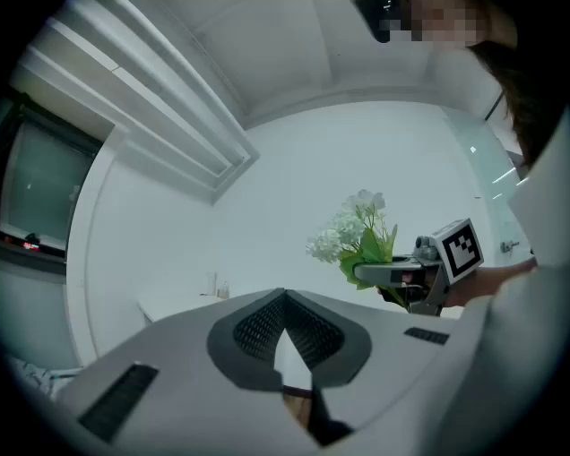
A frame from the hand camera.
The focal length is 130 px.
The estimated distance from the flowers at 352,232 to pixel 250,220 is 92.0 cm.
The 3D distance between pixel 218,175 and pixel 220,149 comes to 36.0 cm.
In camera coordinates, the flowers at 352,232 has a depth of 18.9 cm.
